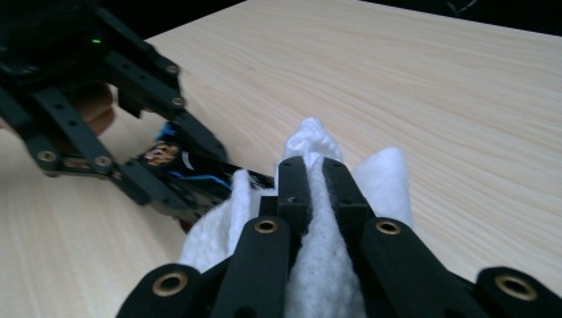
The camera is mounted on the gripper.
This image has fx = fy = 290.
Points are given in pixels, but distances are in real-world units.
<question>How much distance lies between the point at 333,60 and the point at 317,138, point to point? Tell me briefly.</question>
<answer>That's roughly 0.23 metres.</answer>
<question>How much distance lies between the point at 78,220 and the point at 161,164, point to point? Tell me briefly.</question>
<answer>That's roughly 0.11 metres.</answer>
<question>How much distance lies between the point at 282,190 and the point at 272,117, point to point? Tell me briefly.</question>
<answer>That's roughly 0.20 metres.</answer>
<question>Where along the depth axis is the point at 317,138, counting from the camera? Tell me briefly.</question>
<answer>It's 0.14 metres away.</answer>
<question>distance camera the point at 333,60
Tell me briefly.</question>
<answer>Depth: 0.34 metres.</answer>
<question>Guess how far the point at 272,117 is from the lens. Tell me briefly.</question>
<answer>Depth: 0.27 metres.</answer>
